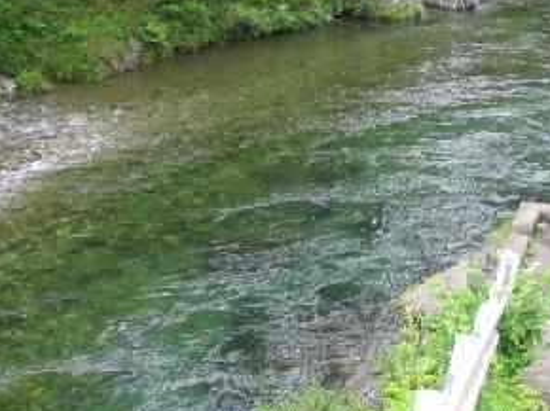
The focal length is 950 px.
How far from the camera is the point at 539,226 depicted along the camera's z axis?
9075mm

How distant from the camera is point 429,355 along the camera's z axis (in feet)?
20.0

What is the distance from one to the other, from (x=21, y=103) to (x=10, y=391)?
8.46 metres

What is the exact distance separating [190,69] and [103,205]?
21.7 feet

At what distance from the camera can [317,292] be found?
869cm

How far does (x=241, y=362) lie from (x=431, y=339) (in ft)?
5.83

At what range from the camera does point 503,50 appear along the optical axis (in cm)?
1828

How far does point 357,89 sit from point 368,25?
540 centimetres

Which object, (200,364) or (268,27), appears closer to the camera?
(200,364)

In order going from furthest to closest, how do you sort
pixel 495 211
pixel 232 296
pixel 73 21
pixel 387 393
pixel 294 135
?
pixel 73 21 → pixel 294 135 → pixel 495 211 → pixel 232 296 → pixel 387 393

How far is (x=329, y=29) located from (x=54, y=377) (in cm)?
1415

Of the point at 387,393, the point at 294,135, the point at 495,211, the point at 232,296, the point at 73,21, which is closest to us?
the point at 387,393

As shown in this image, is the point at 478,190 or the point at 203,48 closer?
the point at 478,190

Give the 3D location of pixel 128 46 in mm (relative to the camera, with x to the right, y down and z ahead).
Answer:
(-2655, -2880, 17352)

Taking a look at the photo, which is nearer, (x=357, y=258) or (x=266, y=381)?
(x=266, y=381)

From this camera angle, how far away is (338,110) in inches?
577

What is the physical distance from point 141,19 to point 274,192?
7741 millimetres

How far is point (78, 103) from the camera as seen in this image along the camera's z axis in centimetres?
1504

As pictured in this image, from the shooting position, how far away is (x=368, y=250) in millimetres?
9620

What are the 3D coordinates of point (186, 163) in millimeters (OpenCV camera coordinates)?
(-1134, -536, 12320)

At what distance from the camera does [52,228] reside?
34.1 feet

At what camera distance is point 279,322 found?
8125 mm

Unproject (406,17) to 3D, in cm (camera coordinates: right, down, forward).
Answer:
(295, -419, 2126)
